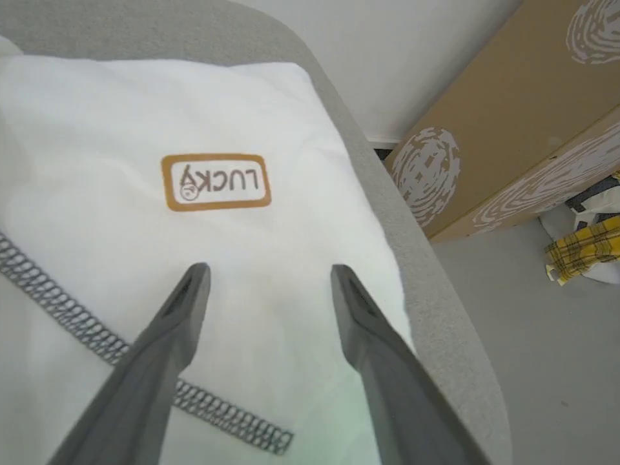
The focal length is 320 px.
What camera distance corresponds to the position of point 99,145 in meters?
0.10

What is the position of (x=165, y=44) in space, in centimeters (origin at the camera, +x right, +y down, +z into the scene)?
(-11.5, -15.1, 23.9)

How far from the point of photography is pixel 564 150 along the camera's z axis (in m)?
0.59

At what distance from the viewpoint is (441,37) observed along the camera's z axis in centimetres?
63.7

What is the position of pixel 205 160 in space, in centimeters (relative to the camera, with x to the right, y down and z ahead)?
(-4.3, -2.9, 12.5)

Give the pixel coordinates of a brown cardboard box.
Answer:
(537,97)

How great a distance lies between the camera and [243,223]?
12.7 cm

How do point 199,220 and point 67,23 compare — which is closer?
point 199,220

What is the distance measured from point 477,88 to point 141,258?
0.77 meters

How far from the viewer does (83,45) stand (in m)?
0.20

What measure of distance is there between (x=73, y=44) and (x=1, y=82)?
0.13 m

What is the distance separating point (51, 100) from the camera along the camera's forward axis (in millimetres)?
100

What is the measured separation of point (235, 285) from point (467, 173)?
733 millimetres

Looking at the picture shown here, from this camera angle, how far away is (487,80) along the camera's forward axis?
0.67 meters

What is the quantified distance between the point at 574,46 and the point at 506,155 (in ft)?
0.65

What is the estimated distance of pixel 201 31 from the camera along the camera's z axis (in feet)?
0.91

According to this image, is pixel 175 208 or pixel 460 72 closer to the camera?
pixel 175 208

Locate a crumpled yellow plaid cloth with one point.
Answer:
(615, 239)

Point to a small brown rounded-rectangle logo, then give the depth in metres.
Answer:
[216, 182], 0.125 metres

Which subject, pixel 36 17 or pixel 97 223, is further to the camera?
pixel 36 17

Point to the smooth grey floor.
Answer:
[569, 336]
